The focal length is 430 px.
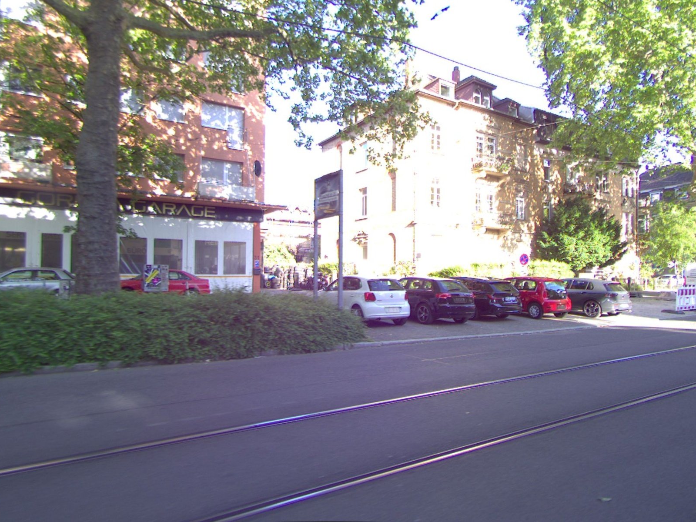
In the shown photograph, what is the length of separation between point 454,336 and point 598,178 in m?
38.3

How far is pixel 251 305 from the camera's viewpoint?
28.6 ft

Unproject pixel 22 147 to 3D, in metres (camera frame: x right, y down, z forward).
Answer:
(-11.71, -3.94, 15.02)

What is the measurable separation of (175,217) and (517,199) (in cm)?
2686

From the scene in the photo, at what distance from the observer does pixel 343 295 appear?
1269 centimetres

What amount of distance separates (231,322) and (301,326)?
1.51 metres

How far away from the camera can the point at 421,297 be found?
13.5 meters

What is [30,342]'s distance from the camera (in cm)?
646

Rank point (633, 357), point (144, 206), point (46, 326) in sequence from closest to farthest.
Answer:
point (46, 326)
point (633, 357)
point (144, 206)

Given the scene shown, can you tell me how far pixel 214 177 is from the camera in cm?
2180

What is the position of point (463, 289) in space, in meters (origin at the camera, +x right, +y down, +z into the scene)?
(3.61, 0.86, 13.53)

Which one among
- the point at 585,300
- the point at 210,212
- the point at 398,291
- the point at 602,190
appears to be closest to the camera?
the point at 398,291

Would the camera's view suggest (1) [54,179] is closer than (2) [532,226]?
Yes

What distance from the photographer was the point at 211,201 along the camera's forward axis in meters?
21.3

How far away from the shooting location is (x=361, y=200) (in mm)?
34390

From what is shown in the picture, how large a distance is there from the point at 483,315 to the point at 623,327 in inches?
167

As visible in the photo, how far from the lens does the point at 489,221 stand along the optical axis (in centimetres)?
3083

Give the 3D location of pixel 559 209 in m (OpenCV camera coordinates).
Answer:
(16.20, -3.85, 33.60)

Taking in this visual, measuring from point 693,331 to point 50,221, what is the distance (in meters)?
22.8

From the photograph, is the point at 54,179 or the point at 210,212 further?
the point at 210,212

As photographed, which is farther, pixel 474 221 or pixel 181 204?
pixel 474 221

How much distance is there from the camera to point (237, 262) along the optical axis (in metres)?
25.1

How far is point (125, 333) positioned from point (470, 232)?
27373mm
